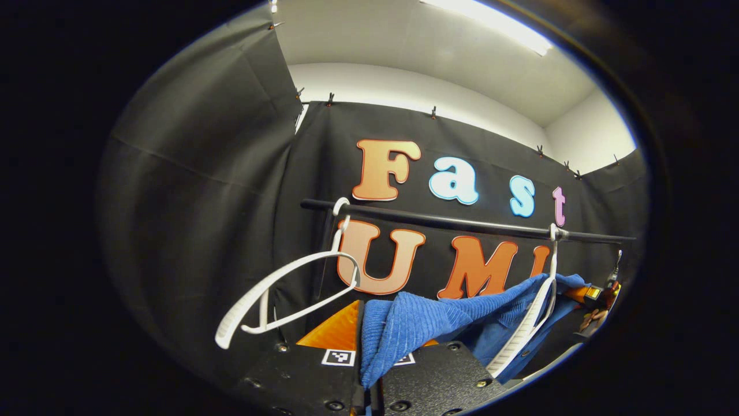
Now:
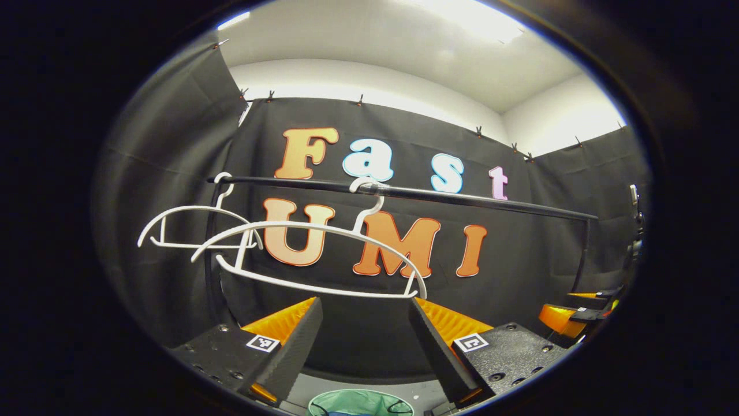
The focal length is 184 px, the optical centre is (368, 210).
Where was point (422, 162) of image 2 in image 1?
[502, 184]
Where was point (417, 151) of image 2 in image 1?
[496, 173]
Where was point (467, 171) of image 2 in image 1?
[537, 193]
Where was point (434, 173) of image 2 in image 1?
[512, 196]
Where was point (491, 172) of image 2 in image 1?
[554, 193]
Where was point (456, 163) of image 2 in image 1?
[529, 185]
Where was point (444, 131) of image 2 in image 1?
[515, 151]
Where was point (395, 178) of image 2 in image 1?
[480, 201]
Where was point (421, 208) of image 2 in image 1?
hidden
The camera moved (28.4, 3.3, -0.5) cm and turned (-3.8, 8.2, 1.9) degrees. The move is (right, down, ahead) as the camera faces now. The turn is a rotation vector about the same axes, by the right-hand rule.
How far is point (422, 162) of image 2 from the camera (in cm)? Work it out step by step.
Same point in image 1: (502, 184)
Lens distortion: too large to triangulate
Estimated depth: about 76.6 cm
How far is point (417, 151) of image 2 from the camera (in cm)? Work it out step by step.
Same point in image 1: (496, 173)
Lens distortion: too large to triangulate
Estimated depth: about 77.6 cm
